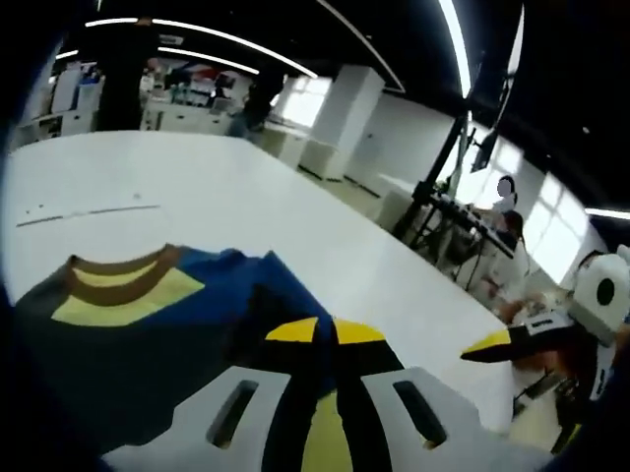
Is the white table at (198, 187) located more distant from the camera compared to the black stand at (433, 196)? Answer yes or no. no
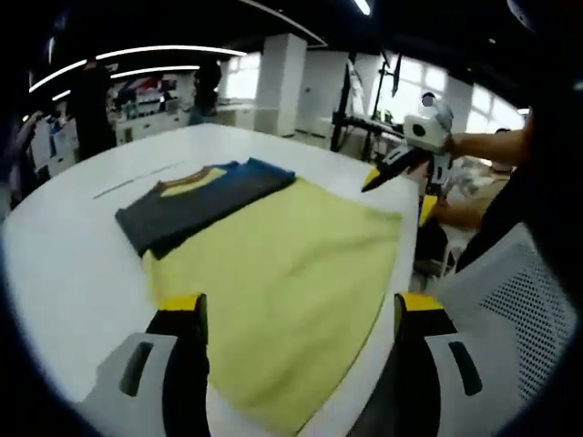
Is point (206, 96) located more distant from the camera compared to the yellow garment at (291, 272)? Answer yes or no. yes
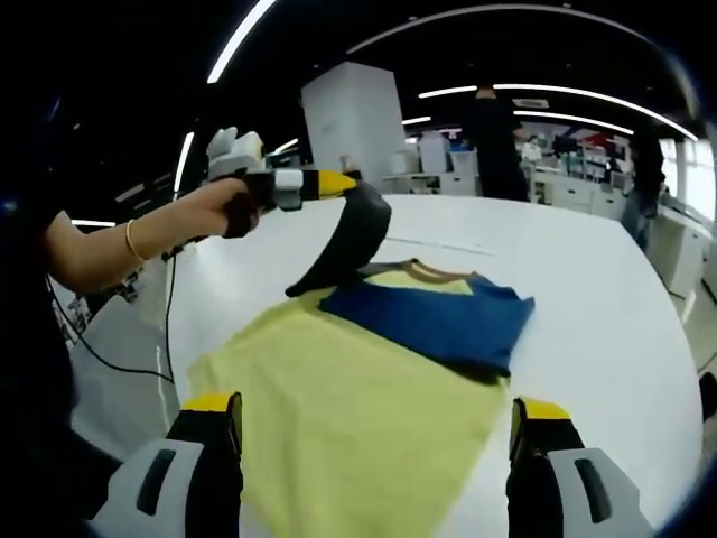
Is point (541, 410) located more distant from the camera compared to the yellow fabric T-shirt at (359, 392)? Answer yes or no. no
